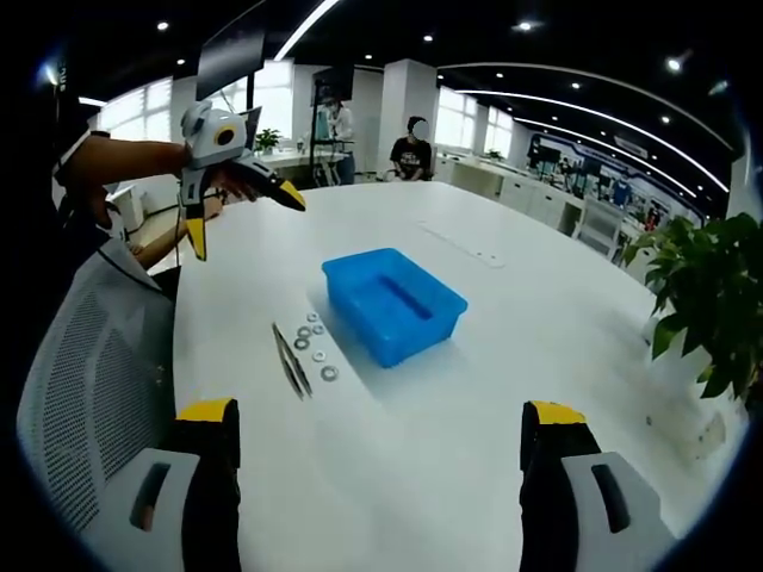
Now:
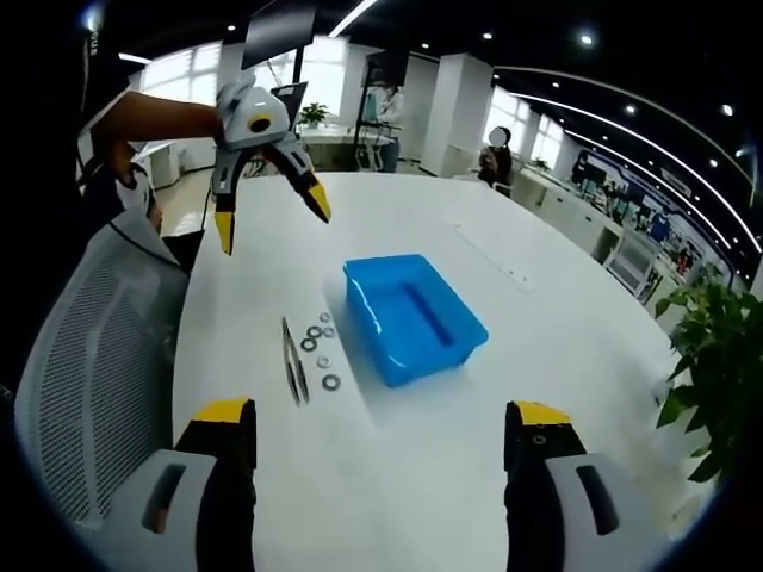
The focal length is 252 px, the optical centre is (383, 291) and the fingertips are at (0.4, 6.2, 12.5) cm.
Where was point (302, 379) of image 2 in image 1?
[301, 374]
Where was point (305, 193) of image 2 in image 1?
[275, 192]
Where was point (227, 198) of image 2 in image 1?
[196, 208]
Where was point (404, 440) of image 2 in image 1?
[409, 413]
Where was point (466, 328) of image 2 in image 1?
[445, 302]
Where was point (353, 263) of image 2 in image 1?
[330, 263]
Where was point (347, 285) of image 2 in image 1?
[328, 284]
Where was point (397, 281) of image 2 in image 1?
[374, 275]
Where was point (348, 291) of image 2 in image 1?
[330, 289]
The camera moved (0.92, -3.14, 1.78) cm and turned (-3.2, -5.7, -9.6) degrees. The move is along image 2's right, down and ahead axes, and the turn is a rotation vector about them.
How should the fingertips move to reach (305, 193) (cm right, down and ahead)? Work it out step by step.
Match in image 1: (275, 192)
Lens distortion: too large to triangulate
Depth by eye: about 27.1 cm
Right of the camera: about -9.1 cm
Down from the camera: about -11.5 cm
Offset = (right, down, depth) - fingertips = (-9.1, -11.5, 27.1) - (0.4, 6.2, 12.5) = (-9.5, -17.7, 14.6) cm
Would the fingertips close on that exact spot? no
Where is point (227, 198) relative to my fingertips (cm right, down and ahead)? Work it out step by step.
Match in image 1: (196, 208)
Lens distortion: too large to triangulate
Depth by eye: about 23.0 cm
Right of the camera: about -17.5 cm
Down from the camera: about -10.4 cm
Offset = (right, down, depth) - fingertips = (-17.5, -10.4, 23.0) - (0.4, 6.2, 12.5) = (-17.9, -16.6, 10.5) cm
Would the fingertips close on that exact spot? no
